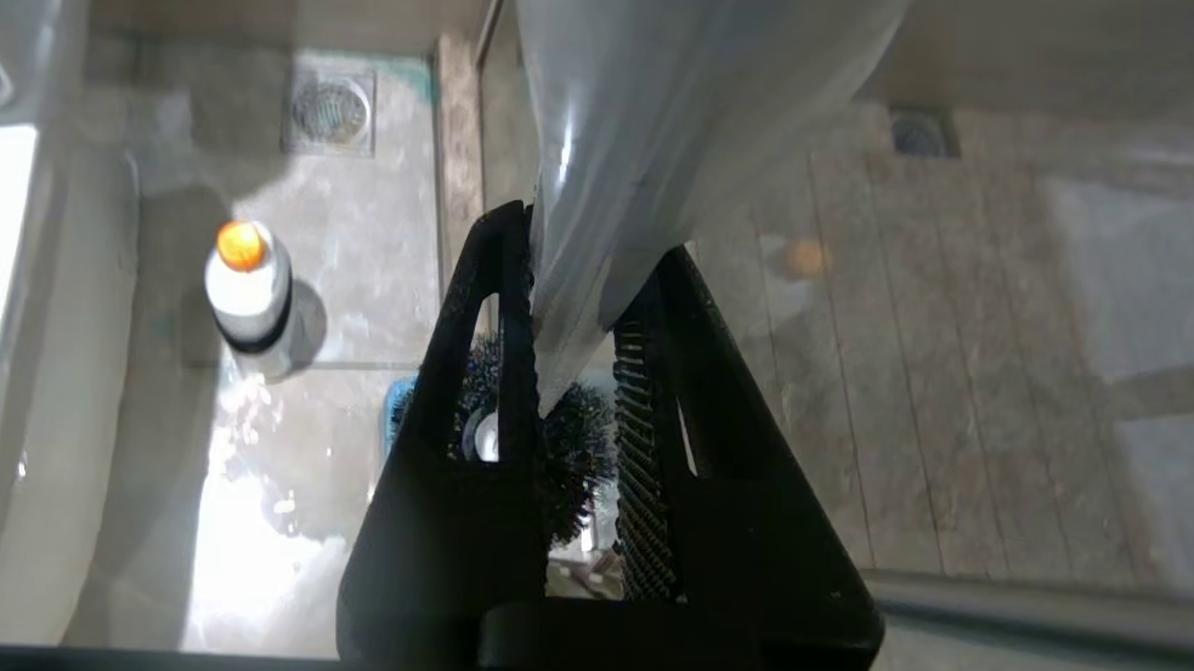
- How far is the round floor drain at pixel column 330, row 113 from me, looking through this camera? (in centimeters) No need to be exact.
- Approx. 88 cm.
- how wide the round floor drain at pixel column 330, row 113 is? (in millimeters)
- Approx. 86 mm.
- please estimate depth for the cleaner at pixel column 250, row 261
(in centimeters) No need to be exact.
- Approx. 54 cm.
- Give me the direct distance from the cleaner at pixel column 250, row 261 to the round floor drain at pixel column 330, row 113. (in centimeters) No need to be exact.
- Approx. 39 cm.
